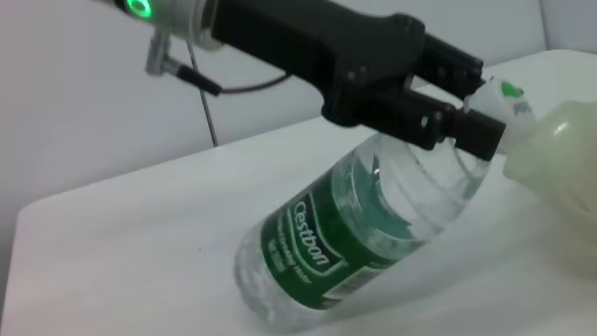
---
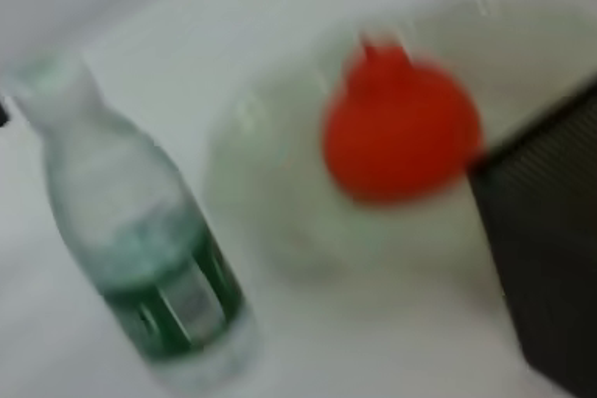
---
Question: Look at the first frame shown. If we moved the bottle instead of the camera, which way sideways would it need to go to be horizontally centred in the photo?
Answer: left

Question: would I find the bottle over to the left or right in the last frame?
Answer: left

